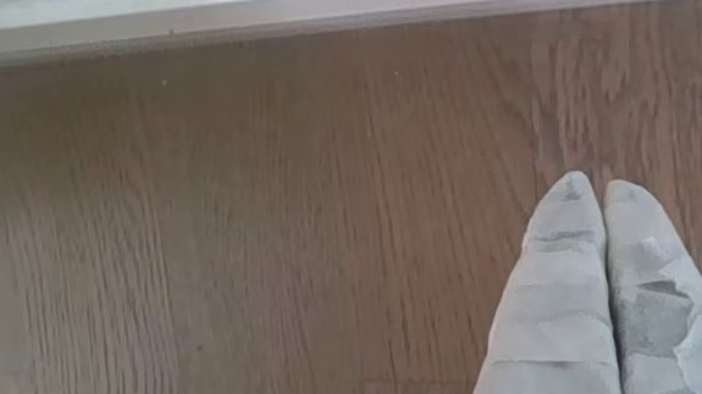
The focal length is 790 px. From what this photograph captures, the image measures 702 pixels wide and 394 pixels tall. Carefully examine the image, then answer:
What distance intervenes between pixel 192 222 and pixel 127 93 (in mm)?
96

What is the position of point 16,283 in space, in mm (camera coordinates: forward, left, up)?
(640, 240, -66)

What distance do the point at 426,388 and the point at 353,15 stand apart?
23.5 centimetres

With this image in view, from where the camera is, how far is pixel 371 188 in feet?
1.648

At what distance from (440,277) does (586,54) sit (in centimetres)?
16.3

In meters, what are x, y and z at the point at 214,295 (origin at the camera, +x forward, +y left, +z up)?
(0.564, 0.089, -0.068)

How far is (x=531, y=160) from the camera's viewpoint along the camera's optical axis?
0.453 m

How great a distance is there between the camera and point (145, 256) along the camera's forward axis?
1.920 ft

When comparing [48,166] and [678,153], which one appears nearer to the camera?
[678,153]

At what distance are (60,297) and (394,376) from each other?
0.866ft

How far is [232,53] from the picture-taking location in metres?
0.535

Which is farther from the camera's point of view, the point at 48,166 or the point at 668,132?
the point at 48,166

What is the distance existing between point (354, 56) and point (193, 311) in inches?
8.40

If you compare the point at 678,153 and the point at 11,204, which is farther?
the point at 11,204

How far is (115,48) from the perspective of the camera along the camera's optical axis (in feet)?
1.853

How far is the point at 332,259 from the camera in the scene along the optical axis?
521 millimetres

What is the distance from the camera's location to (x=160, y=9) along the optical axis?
1.551 ft

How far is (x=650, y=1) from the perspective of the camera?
1.355 feet

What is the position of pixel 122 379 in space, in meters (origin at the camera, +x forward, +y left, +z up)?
(0.609, 0.160, -0.134)

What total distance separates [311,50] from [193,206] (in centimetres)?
13.7

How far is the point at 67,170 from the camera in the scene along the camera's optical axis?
0.604 metres
